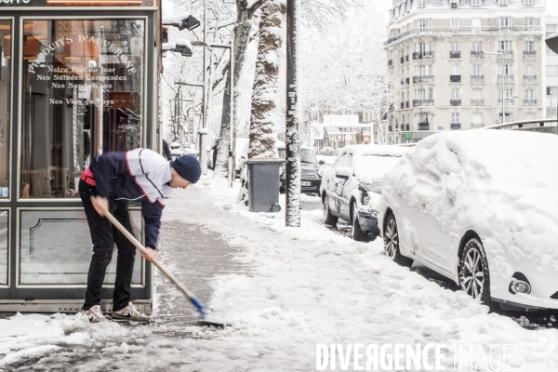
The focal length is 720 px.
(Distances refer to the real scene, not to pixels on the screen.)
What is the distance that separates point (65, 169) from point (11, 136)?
20.9 inches

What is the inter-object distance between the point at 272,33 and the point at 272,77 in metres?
1.02

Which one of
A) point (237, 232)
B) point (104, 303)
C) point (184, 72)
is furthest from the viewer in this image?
point (184, 72)

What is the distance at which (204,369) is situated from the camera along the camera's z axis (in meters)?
4.74

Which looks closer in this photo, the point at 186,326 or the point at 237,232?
the point at 186,326

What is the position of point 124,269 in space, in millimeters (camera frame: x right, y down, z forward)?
(-1278, 687, 5977)

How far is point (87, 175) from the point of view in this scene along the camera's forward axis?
5703 mm

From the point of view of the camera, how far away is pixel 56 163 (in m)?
6.42

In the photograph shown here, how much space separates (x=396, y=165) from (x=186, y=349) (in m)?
5.14

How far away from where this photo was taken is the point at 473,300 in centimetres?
651

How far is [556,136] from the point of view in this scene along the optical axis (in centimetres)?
809

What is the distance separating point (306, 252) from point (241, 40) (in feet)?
61.1

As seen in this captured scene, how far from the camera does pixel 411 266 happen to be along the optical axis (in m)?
9.20

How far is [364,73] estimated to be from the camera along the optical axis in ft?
227

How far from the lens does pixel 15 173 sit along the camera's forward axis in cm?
626

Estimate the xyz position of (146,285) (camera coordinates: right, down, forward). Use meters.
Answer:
(-1.15, 0.86, 6.27)

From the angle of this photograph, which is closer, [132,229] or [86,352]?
[86,352]

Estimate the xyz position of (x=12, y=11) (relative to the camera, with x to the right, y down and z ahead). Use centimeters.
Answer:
(-229, -150, 623)

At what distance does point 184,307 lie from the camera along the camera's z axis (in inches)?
261

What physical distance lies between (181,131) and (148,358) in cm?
6921

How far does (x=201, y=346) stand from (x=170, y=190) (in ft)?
4.15

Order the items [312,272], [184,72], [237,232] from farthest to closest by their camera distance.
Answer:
[184,72] > [237,232] > [312,272]

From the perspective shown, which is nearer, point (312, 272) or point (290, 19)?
point (312, 272)
